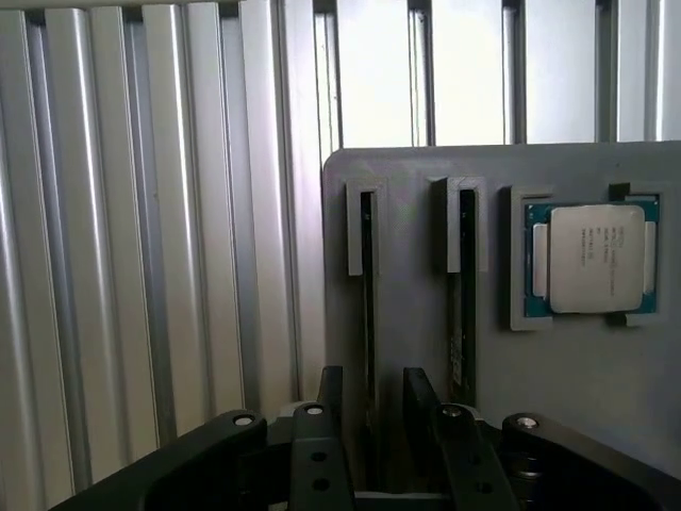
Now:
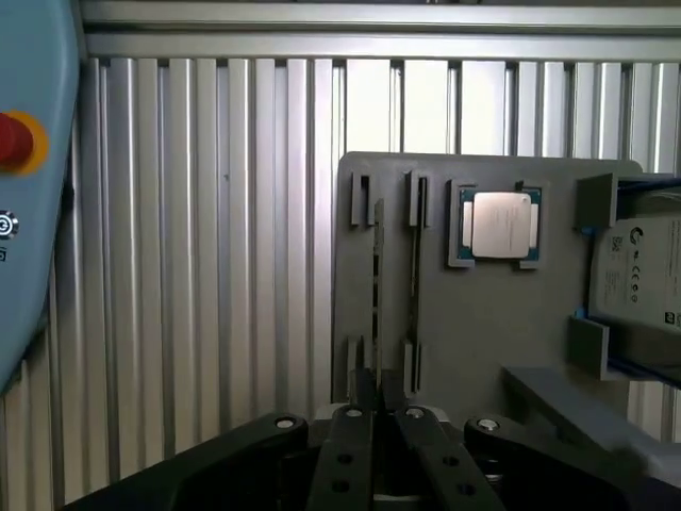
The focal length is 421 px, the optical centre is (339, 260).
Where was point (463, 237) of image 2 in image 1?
[533, 283]
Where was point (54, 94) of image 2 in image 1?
out of view
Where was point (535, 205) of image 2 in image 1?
[651, 224]
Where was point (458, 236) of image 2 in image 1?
[524, 281]
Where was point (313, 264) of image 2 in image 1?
[293, 326]
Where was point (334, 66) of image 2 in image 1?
[317, 11]
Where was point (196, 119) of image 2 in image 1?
[98, 106]
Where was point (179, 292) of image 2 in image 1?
[91, 375]
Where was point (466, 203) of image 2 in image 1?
[537, 227]
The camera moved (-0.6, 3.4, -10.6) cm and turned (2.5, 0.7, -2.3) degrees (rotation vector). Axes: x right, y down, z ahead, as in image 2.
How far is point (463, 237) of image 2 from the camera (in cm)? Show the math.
In image 1: (533, 283)
Lens distortion: small
Corrected for the turn = (533, 283) rotated by (-2.5, -0.7, 2.3) degrees = (526, 309)
Shift in y = 309 - 237 = 72 px
Pixels from centre = 309 - 260 = 49 px
Depth = (focal length · move down - pixels from centre · move ahead) / shift = (421 · 3.4 - 49 · (-10.6)) / 72 = (1431.4 - (-519.4)) / 72 = 1950.8 / 72 = 27.1 cm
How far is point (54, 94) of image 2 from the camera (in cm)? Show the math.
In image 1: out of view, so can't triangulate
Depth by eye ≈ 24.5 cm
